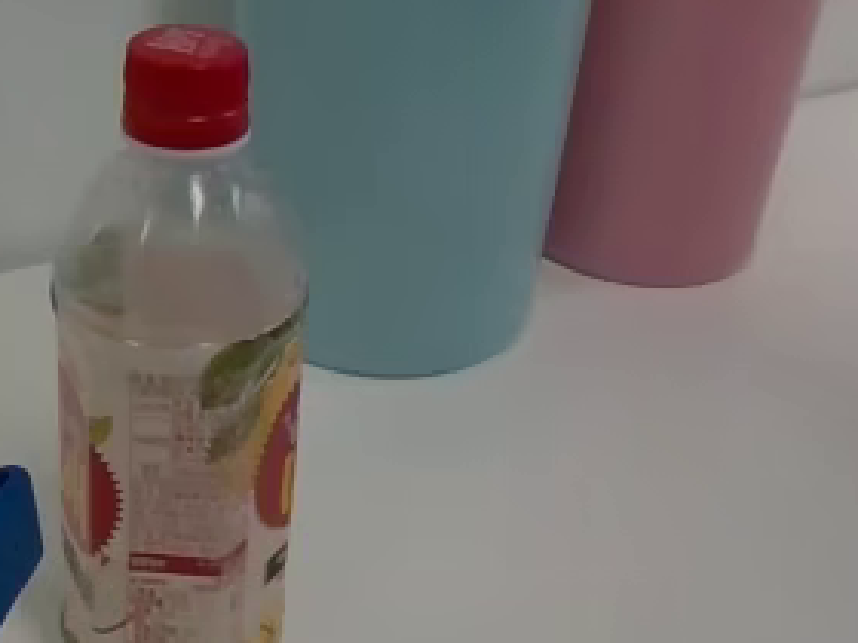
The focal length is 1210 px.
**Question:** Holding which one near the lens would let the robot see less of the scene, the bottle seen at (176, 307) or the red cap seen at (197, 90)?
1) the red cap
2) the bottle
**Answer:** 2)

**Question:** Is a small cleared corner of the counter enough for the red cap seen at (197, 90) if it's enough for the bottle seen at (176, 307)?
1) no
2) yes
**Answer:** 2)

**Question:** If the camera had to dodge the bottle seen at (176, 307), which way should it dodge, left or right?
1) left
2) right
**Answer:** 2)

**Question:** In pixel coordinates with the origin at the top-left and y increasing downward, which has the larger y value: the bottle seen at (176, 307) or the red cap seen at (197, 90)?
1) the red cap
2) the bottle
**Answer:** 2)

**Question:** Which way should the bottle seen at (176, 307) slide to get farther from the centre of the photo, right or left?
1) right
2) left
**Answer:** 2)

